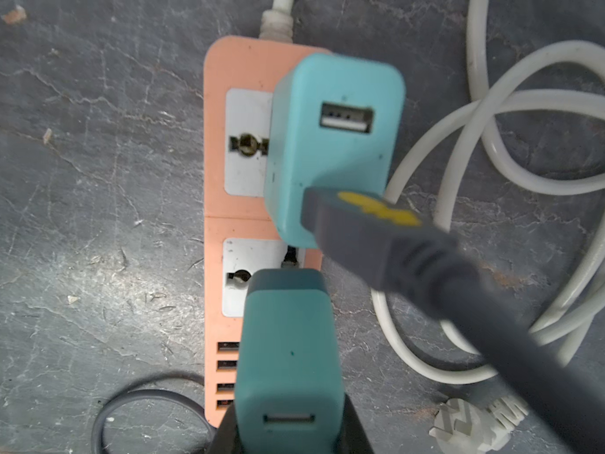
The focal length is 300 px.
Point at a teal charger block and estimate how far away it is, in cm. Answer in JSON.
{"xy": [289, 384], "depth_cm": 6.8}
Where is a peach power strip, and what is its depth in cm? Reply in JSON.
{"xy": [245, 67], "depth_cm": 9.9}
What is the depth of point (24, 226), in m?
0.135
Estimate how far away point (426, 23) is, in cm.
12.7
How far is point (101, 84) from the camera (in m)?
0.121
